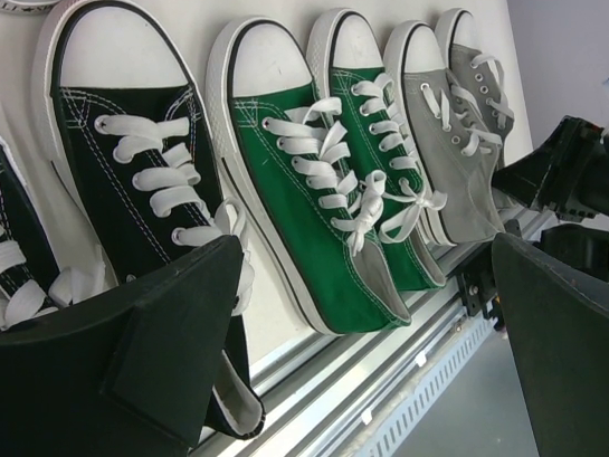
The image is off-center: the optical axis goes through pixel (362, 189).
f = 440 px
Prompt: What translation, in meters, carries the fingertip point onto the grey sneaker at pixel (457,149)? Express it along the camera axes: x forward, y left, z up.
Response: (0.311, -0.099, 0.062)

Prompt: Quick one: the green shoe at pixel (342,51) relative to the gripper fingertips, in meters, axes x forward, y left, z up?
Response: (0.213, 0.017, 0.134)

